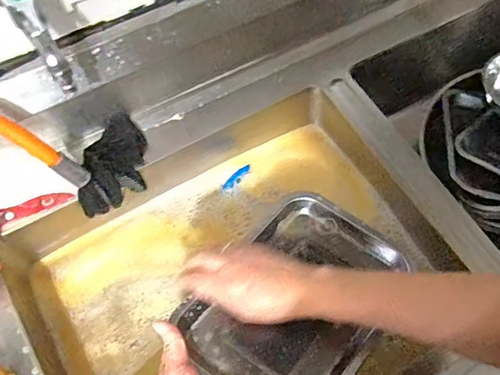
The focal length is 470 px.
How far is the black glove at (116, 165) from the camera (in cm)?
64.6
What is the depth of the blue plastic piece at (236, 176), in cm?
74.0
